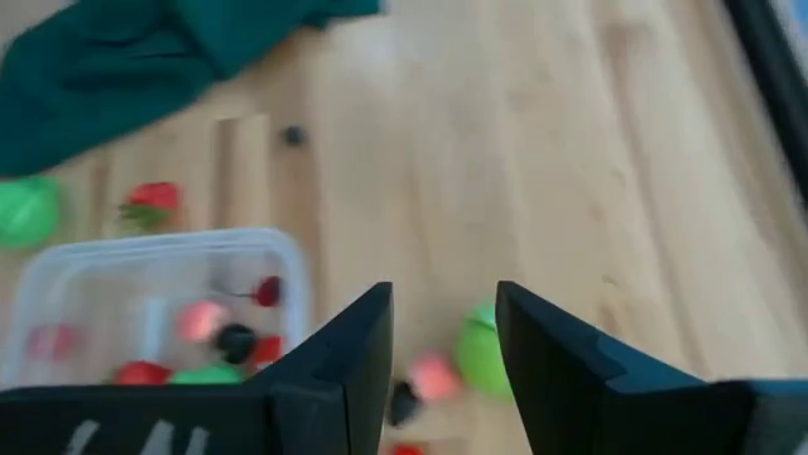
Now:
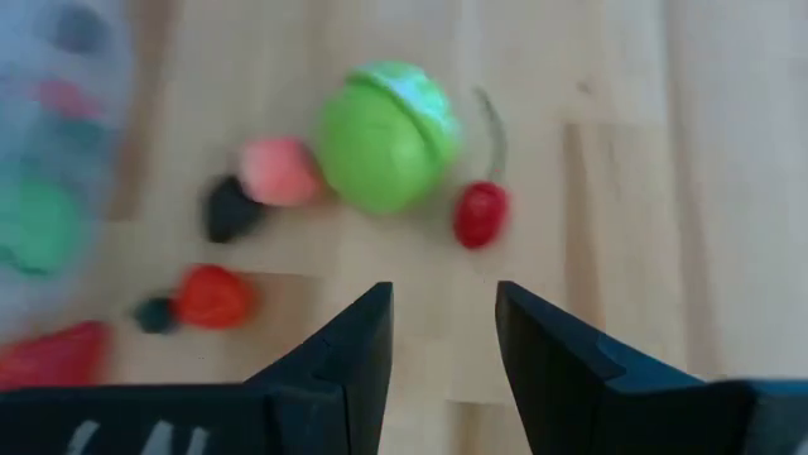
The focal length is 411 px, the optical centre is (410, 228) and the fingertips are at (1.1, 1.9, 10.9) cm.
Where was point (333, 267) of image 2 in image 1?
[473, 431]
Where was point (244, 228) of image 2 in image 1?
[411, 413]
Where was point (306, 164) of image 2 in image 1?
[449, 370]
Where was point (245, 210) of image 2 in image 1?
[411, 402]
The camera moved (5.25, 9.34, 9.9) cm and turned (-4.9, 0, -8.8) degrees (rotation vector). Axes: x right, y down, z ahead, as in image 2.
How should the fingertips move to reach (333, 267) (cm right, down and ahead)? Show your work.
Match in image 1: (473, 431)
Lens distortion: small
Corrected for the turn = (473, 431) rotated by (4.9, 0, 8.8) degrees = (443, 396)
Shift in y = 396 - 267 = 129 px
Pixels from centre = 396 - 228 = 168 px
Depth = (focal length · move down - pixels from centre · move ahead) / shift = (411 · 9.34 - 168 · 9.9) / 129 = (3838.74 - 1663.2) / 129 = 2175.54 / 129 = 16.9 cm
Right of the camera = (x - centre x) · depth / focal length = (333 - 410) · 16.9 / 411 = -3.2 cm
Down from the camera = (y - centre y) · depth / focal length = (267 - 228) · 16.9 / 411 = 1.6 cm
From the fingertips = (right, down, depth) - fingertips = (-3.2, 1.6, 16.9) - (1.1, 1.9, 10.9) = (-4.3, -0.3, 6.0) cm
Is that point where the fingertips would close? no
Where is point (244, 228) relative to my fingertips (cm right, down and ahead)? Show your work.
Match in image 1: (411, 413)
Lens distortion: small
Corrected for the turn = (411, 413) rotated by (4.9, 0, 8.8) degrees = (386, 370)
Shift in x = 386 - 244 = 142 px
Pixels from centre = 386 - 410 = -24 px
Depth = (focal length · move right - pixels from centre · move ahead) / shift = (411 · 5.25 - (-24) · 9.9) / 142 = (2157.75 - (-237.6)) / 142 = 2395.35 / 142 = 16.9 cm
Right of the camera = (x - centre x) · depth / focal length = (244 - 410) · 16.9 / 411 = -6.8 cm
Down from the camera = (y - centre y) · depth / focal length = (228 - 228) · 16.9 / 411 = 0.0 cm
From the fingertips = (right, down, depth) - fingertips = (-6.8, 0.0, 16.9) - (1.1, 1.9, 10.9) = (-7.9, -1.9, 6.0) cm
Is that point where the fingertips would close? no
